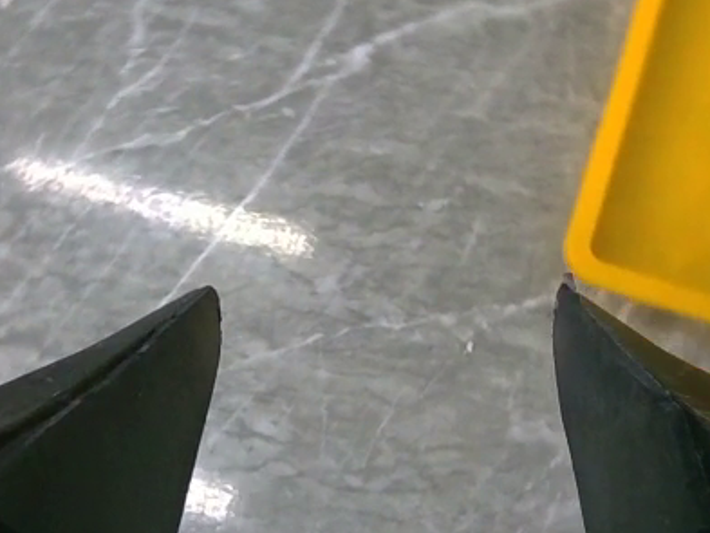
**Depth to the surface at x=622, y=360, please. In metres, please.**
around 0.101 m

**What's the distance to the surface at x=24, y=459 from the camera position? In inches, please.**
around 3.1 in

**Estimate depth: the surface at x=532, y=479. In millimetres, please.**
around 388 mm

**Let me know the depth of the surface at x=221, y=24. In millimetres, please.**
around 441 mm

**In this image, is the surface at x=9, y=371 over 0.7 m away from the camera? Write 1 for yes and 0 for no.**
0

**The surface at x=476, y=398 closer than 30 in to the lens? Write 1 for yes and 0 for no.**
1

